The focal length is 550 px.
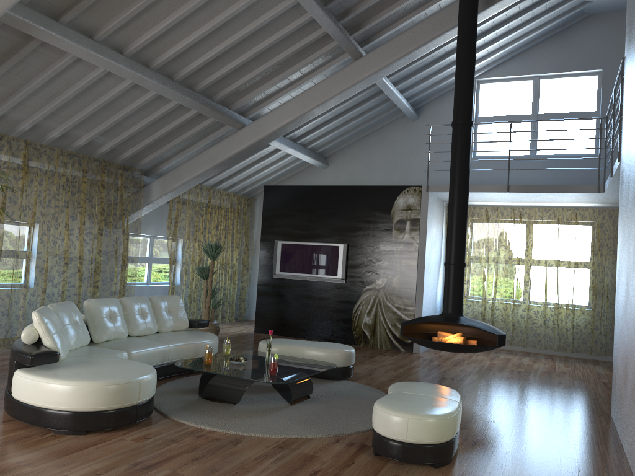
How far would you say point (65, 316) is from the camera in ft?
16.1

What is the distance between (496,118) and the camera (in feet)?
32.7

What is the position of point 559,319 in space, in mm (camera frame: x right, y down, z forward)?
(6009, 2023, 13646)

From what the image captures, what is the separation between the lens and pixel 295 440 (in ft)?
13.0

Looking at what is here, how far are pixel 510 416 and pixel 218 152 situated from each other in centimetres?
544

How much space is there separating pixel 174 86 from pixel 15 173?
5910mm

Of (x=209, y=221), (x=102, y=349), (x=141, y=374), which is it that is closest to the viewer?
(x=141, y=374)

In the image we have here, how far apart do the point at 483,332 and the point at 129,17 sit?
5.16 m

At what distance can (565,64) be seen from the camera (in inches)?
372

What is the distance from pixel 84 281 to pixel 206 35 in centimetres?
753

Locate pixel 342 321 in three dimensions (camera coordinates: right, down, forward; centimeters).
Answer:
(41, 138, 900)

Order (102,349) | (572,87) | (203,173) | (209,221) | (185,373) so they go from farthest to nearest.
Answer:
1. (209,221)
2. (572,87)
3. (203,173)
4. (185,373)
5. (102,349)

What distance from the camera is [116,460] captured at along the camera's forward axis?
3.40 m

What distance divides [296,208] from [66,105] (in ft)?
13.4

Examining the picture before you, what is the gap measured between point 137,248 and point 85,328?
28.2ft

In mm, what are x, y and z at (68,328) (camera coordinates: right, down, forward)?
(-2205, 799, 4871)

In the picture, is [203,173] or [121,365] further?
[203,173]

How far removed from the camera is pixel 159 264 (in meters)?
10.6

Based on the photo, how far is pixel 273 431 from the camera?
411cm

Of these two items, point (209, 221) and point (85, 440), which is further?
point (209, 221)

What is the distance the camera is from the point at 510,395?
5.93 metres

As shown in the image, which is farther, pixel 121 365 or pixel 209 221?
pixel 209 221

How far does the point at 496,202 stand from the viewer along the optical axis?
9.26 meters
